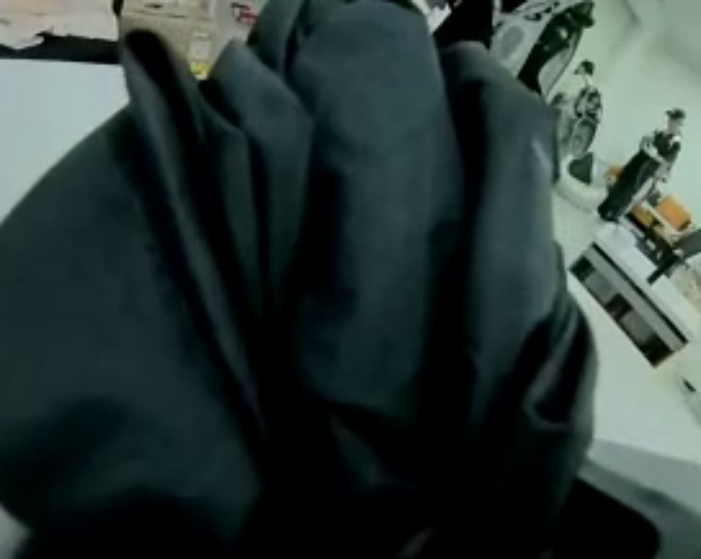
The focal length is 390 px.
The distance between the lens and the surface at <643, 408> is 0.287 m.
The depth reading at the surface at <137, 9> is 1.148 m.
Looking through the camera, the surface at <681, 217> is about 4.205 m away.
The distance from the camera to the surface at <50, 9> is 0.842 m.
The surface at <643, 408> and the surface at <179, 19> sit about 1.709 m from each other.
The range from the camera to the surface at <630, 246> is 1.463 m.
